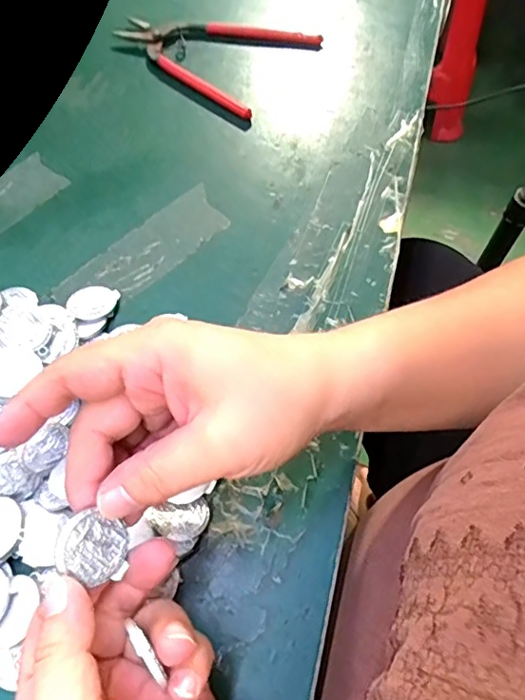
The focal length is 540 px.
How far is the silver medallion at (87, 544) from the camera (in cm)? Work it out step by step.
Edges: (91, 508), (91, 589)
Actual size across the line of sight: about 3.1 cm
Size in pixels = 589 - 508 = 81 px
Distance from the camera = focal length * actual size / size in pixels = 540 * 3.1 / 81 = 20.7 cm
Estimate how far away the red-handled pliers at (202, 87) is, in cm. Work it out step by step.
Edges: (127, 20), (321, 47)
Actual size across the line of sight: about 16.2 cm
Size in pixels = sqrt((321 - 127)^2 + (47 - 20)^2) = 196 px
Distance from the camera = focal length * actual size / size in pixels = 540 * 16.2 / 196 = 44.6 cm
